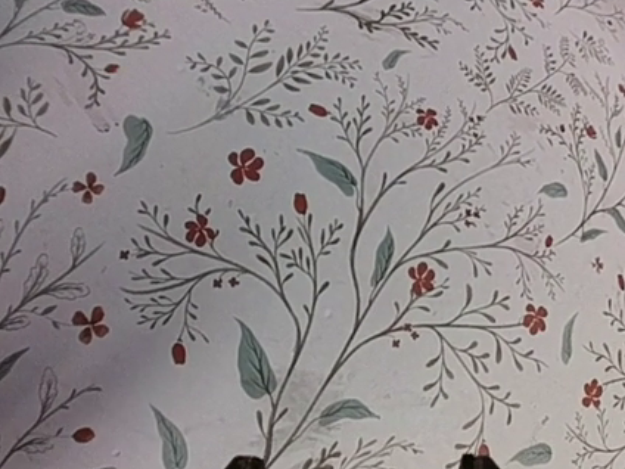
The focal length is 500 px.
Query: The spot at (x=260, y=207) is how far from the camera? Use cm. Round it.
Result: 21 centimeters.
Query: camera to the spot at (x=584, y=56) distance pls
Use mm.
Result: 336 millimeters.
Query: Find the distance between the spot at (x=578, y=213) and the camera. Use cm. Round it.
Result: 28 centimeters.
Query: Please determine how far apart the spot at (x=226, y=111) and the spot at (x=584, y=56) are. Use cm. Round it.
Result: 29 centimeters.
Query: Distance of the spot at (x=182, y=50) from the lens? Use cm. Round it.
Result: 22 centimeters.
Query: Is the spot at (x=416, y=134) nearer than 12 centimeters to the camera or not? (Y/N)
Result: N.
